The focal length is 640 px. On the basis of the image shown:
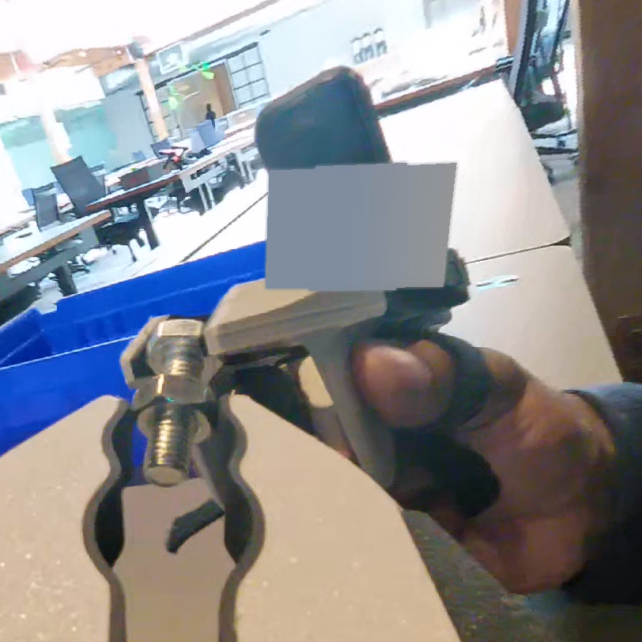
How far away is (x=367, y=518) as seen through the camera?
0.092 meters

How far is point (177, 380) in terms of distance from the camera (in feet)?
0.428

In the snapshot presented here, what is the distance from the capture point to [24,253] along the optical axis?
2619mm

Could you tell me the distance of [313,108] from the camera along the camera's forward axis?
26.6 cm

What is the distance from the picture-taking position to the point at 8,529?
0.255ft

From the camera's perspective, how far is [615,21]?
169.7 cm
